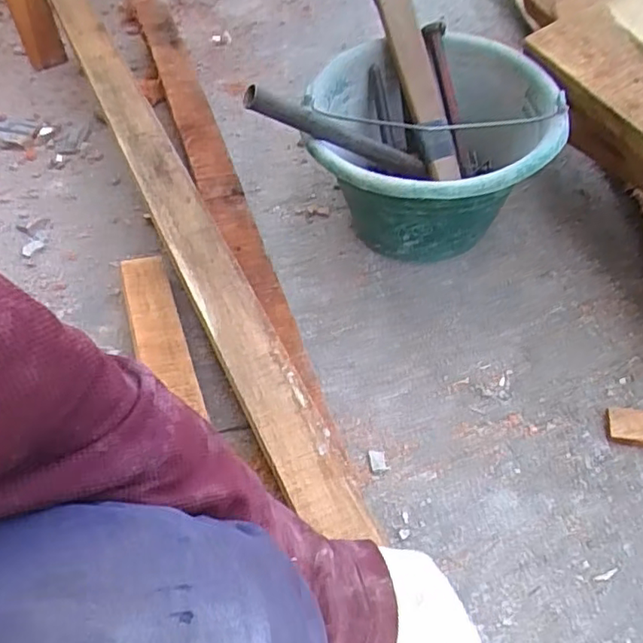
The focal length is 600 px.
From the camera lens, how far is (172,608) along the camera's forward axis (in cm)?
19.0

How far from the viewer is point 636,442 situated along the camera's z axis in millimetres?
548

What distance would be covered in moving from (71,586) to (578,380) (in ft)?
1.721

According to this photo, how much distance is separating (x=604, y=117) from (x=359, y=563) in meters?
0.484

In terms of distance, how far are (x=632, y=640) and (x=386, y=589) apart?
0.223 metres

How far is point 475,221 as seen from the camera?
2.085 ft

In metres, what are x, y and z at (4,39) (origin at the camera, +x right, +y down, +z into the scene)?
(-0.578, -0.514, 1.097)

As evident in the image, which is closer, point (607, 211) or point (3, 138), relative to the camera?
point (607, 211)

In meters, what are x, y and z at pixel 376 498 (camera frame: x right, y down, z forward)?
(0.050, 0.160, 0.544)

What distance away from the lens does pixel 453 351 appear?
0.631 m

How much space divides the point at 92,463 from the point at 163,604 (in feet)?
0.253

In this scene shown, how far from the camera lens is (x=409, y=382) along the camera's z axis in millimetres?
612

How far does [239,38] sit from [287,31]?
9.1cm

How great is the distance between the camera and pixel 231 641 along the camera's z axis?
0.188 meters

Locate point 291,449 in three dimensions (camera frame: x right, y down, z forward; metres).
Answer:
(-0.024, 0.105, 0.491)

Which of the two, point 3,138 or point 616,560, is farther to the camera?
point 3,138

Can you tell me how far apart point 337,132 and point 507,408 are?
1.051 feet

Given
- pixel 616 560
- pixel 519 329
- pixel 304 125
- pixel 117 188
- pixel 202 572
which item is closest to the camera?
pixel 202 572

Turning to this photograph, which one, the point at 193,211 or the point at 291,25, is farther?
the point at 291,25

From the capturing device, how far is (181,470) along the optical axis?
277 millimetres

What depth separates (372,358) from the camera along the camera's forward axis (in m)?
0.630

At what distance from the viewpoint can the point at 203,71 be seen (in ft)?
3.291

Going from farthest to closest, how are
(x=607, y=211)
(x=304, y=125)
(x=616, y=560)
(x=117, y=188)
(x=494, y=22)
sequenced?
(x=494, y=22)
(x=117, y=188)
(x=607, y=211)
(x=304, y=125)
(x=616, y=560)
